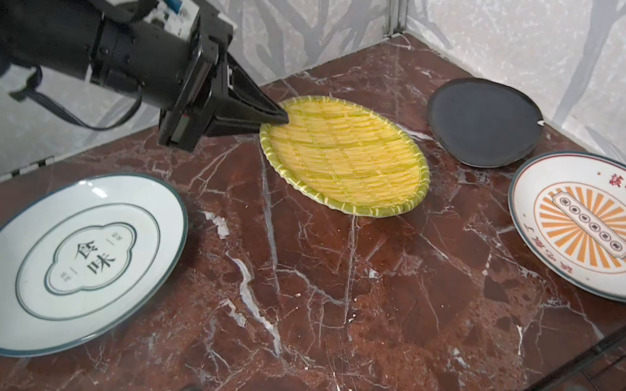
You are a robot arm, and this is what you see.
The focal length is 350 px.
How far away from the viewer does the point at (238, 162) sit? In millimetres, please.
505 mm
Quick one: depth of the point at (361, 175)? In millimetres, please.
373 mm
The point at (474, 347) — depth? In millimetres, please.
310 mm
